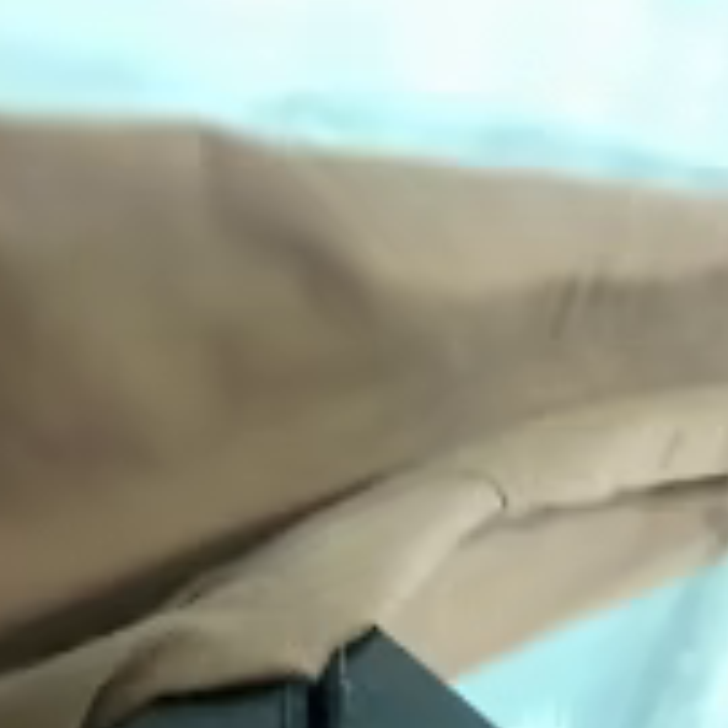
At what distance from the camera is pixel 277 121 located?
28.0cm

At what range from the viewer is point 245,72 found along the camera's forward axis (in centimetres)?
26.8

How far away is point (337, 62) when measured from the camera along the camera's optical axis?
289 mm

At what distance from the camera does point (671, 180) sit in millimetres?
438

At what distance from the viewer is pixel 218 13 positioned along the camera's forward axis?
0.26 meters

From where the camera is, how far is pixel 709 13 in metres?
0.42

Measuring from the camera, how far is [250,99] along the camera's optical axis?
27.2 centimetres

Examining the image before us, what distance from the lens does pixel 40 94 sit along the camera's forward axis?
0.754 ft

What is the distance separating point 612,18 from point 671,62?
0.04 meters

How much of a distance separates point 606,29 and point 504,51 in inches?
2.02

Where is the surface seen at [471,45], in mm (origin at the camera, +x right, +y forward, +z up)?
(27, 327, 79)

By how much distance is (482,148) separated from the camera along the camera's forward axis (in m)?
0.35

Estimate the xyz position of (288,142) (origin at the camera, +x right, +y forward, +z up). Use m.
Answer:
(-0.016, 0.282, 0.048)

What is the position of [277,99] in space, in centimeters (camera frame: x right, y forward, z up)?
(-1.8, 27.8, 5.6)
